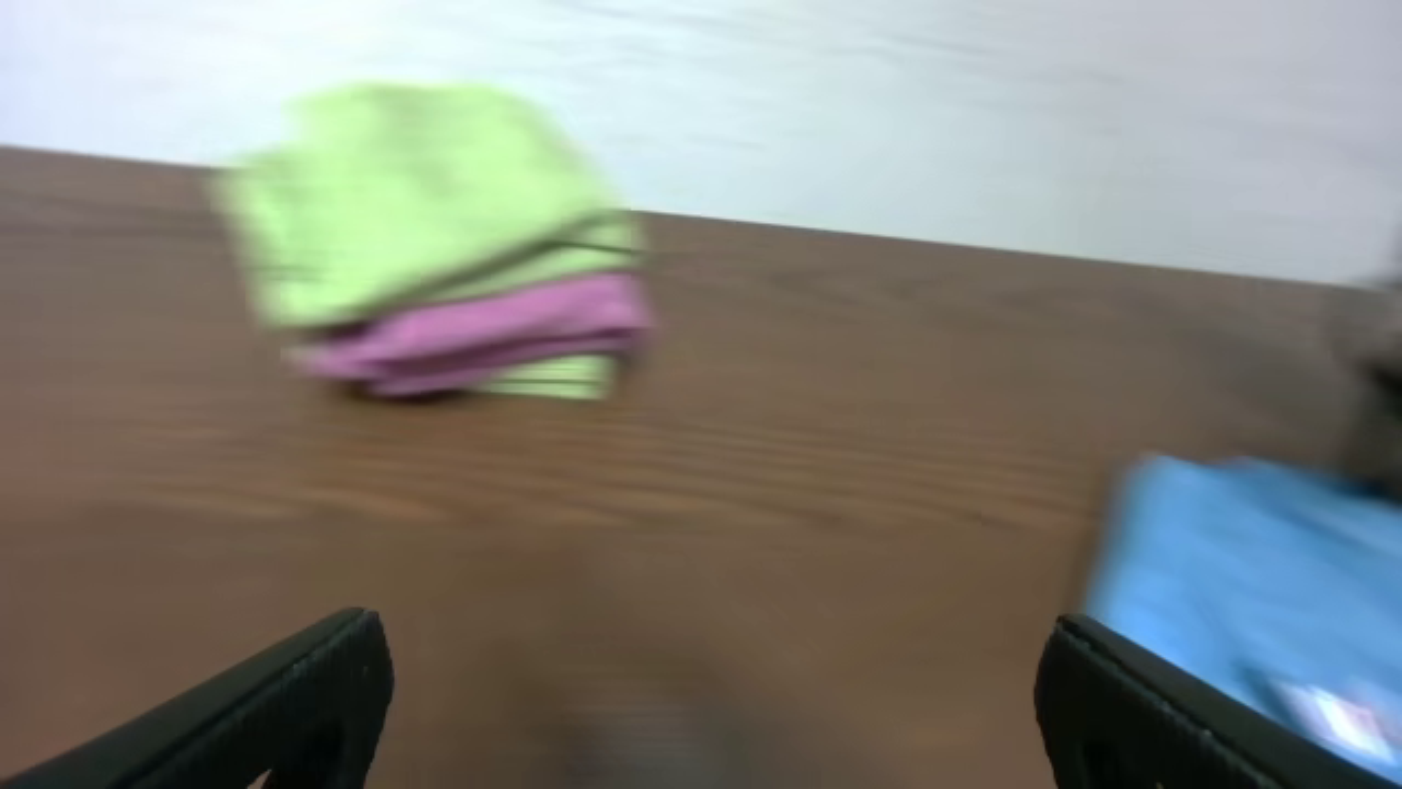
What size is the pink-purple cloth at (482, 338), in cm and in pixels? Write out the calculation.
True size ≈ 15.7 cm
Edge pixels: (310, 372), (645, 308)
Apparent size = √((645 − 310)² + (372 − 308)²) = 341 px
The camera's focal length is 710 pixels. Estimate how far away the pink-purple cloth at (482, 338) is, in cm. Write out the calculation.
Distance from the camera = focal length × true size ÷ apparent size = 710 × 15.7 ÷ 341 = 32.7 cm
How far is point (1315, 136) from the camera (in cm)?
66.8
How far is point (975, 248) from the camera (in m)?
0.666
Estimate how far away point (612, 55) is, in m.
0.558
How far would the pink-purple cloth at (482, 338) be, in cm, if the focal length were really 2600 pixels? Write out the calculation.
Distance from the camera = focal length × true size ÷ apparent size = 2600 × 15.7 ÷ 341 = 119.7 cm
